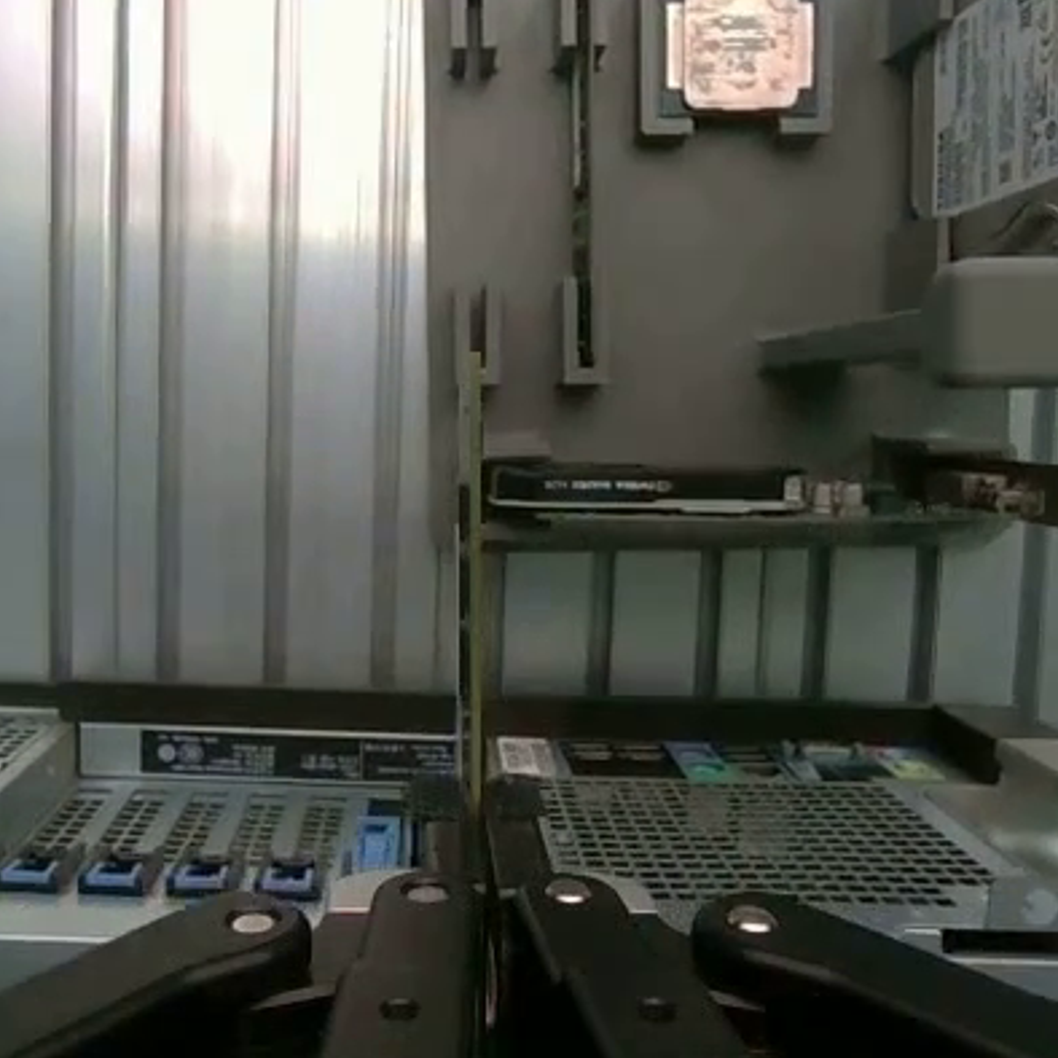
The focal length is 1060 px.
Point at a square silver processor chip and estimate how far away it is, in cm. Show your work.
Location: (747, 49)
Opposite edges: (683, 44), (812, 44)
Apparent span = 812 - 683 = 129 px
True span ≈ 4.4 cm
Depth = focal length · true span / apparent span = 1060 · 4.4 / 129 = 36.2 cm
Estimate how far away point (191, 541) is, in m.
0.385
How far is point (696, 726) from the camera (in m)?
0.375
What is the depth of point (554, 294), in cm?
36.8
